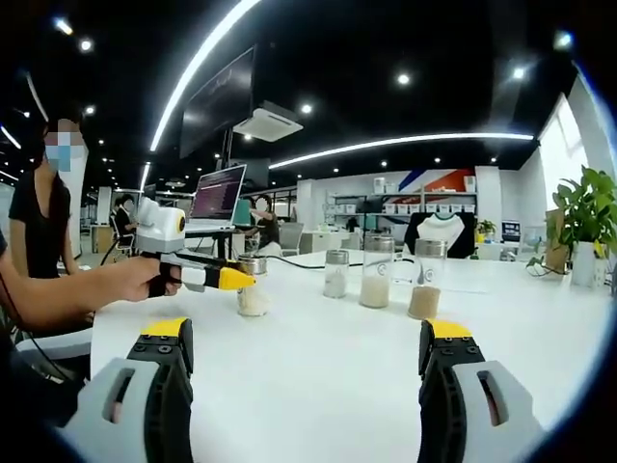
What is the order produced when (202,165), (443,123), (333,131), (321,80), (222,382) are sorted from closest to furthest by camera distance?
(222,382), (321,80), (443,123), (333,131), (202,165)

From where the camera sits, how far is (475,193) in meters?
3.449

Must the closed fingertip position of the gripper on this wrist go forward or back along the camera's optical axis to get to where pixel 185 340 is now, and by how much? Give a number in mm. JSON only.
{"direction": "back", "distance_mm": 38}

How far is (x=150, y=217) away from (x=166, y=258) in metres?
0.059

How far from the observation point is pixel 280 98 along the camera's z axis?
9.180ft

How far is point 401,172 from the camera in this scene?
514.0 centimetres

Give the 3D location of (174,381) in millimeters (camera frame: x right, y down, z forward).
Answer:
(-53, 60, 51)

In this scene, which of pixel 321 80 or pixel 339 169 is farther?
pixel 339 169

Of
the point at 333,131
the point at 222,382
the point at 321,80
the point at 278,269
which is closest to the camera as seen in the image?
the point at 222,382

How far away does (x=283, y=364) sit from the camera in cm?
17.1

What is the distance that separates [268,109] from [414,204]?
13.207ft

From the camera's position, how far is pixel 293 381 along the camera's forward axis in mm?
145

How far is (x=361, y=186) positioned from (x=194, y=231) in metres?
5.608

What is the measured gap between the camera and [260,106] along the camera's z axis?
2.539m

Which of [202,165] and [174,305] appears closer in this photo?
[174,305]

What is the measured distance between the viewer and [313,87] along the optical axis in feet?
8.237

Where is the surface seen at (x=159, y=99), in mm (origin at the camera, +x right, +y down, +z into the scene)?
(-2480, -2217, 2186)

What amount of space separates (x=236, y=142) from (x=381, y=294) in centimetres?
491.0

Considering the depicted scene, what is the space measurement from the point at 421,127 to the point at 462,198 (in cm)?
196.1

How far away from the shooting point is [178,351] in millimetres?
70

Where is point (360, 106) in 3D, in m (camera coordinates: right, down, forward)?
(0.915, -2.152, 2.943)

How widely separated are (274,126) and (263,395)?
356.3 centimetres

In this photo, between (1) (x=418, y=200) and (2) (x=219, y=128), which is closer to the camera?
(2) (x=219, y=128)

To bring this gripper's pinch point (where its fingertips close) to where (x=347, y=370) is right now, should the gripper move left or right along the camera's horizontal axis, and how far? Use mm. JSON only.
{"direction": "right", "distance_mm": 28}

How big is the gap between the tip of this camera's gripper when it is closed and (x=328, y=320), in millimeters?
171

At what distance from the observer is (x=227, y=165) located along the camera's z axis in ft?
2.776

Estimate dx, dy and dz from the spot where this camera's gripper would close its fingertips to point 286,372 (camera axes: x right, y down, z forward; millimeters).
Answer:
(-30, 78, 30)
